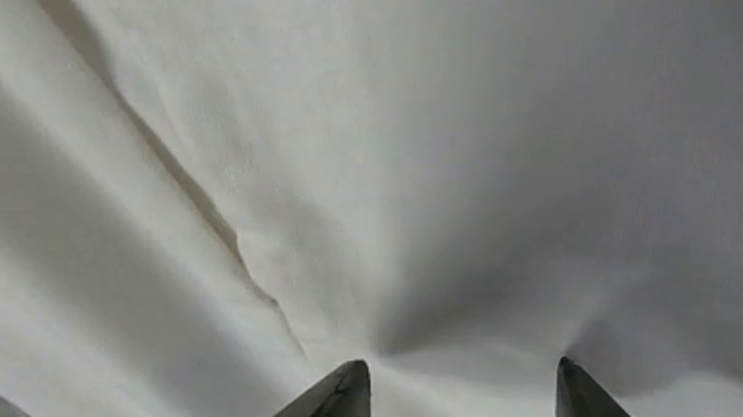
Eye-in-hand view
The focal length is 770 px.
[request] How far away is the cloth at (697, 109) from the hand's fingertips (inches)? Just the number.
[reply] 2.9
